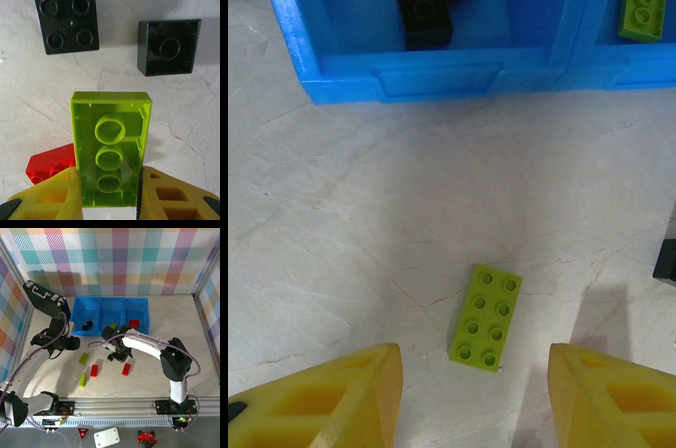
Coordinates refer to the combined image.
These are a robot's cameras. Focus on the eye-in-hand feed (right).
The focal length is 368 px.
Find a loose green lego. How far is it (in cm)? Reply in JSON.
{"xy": [486, 314], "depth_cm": 23.2}
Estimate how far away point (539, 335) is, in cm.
25.7
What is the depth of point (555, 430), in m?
0.252
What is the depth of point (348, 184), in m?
0.245
